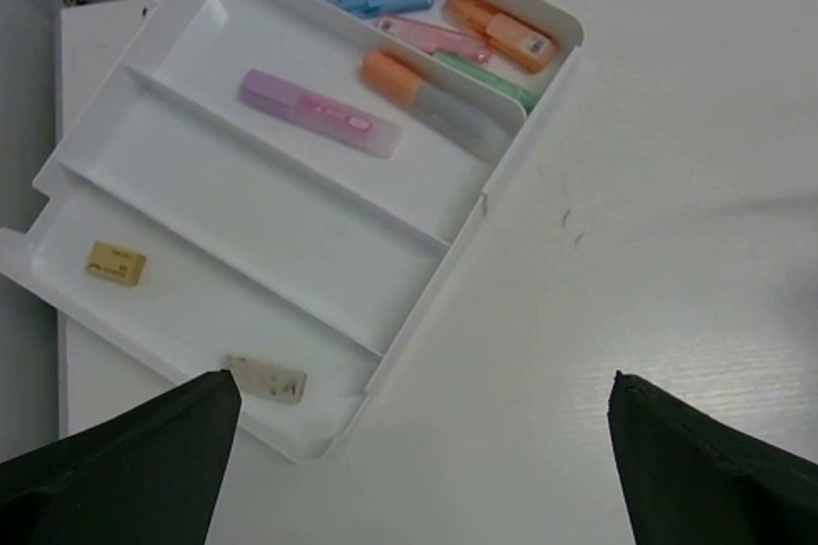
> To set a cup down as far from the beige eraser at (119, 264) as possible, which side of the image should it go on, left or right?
Right
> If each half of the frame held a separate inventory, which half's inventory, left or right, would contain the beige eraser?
Left
